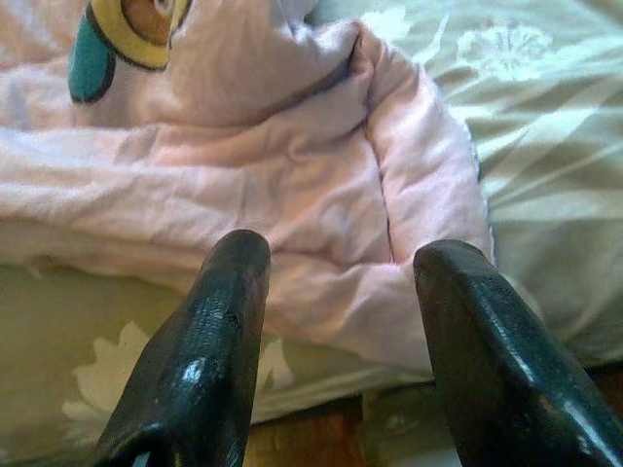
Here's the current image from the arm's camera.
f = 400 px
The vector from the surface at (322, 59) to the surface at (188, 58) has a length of 5.7 centimeters.
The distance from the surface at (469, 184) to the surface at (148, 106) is 15.5 centimeters.
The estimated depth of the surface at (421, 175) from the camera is 18.5 centimeters.
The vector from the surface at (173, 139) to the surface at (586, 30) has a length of 24.7 centimeters.
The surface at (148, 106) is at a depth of 18.4 centimeters.
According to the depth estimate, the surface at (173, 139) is 17.8 centimeters from the camera.
